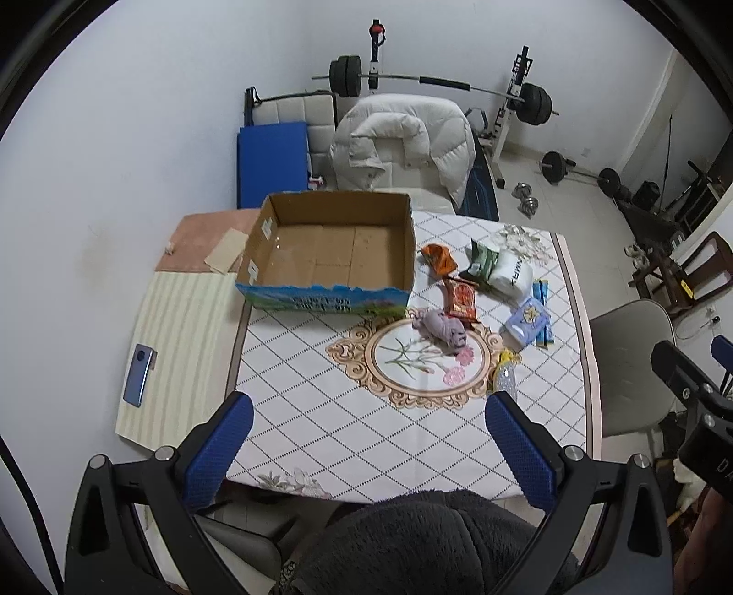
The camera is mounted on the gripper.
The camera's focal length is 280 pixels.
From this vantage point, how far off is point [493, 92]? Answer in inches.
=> Roughly 54 inches.
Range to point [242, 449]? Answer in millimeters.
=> Depth: 488 millimeters.
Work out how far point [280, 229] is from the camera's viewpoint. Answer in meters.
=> Looks like 0.70 meters.
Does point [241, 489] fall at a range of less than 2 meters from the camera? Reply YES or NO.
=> YES
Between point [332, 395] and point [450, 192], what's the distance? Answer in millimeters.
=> The distance is about 957 millimeters.
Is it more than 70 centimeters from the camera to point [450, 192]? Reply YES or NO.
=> YES
